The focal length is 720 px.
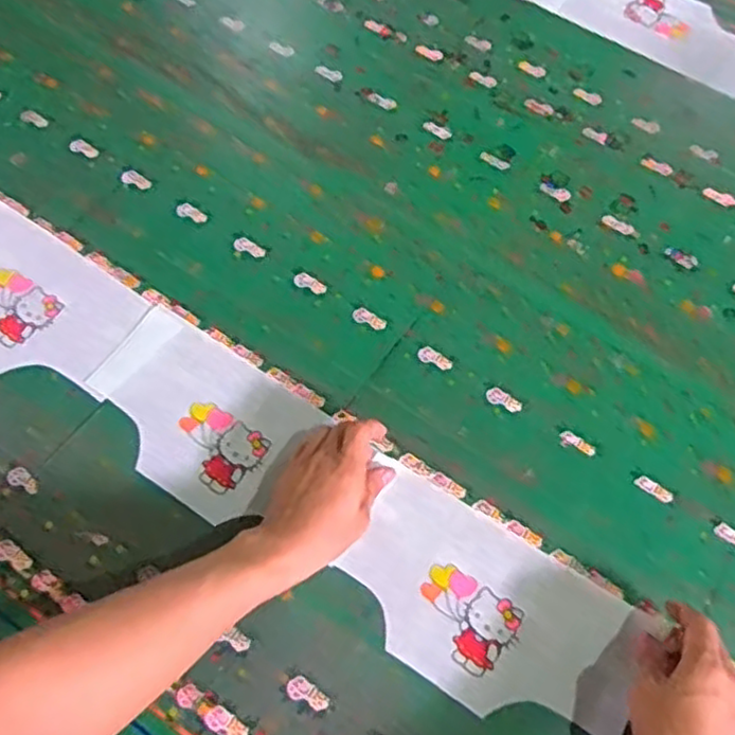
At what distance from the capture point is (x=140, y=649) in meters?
0.459

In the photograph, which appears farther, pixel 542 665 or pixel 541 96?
pixel 541 96

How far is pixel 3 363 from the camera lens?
681 mm

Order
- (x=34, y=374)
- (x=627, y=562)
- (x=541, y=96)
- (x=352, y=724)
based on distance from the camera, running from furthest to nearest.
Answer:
(x=541, y=96) → (x=34, y=374) → (x=627, y=562) → (x=352, y=724)

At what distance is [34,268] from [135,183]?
0.142 meters

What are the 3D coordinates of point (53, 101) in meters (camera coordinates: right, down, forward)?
(-0.364, -0.309, 0.864)

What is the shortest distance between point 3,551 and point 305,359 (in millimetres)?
301

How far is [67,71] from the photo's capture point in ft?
2.936

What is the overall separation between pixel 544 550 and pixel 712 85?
619mm

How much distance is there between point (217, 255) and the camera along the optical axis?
75.0 centimetres

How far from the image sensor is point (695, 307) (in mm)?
716

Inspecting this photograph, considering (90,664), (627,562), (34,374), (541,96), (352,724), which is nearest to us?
(90,664)

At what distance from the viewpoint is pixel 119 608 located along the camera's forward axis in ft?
1.530

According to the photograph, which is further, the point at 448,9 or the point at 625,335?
the point at 448,9

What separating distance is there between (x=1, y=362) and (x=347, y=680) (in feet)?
1.392

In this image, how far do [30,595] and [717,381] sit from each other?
64.0 centimetres

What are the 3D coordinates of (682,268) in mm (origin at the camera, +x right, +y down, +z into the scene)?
(327, -102, 738)

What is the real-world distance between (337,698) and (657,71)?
0.791m

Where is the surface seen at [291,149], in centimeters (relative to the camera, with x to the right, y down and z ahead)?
(-8.3, -24.2, 81.6)

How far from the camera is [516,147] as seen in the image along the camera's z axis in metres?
0.818

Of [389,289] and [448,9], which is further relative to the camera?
[448,9]

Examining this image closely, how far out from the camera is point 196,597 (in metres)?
0.489

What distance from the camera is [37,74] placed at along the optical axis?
2.925 ft
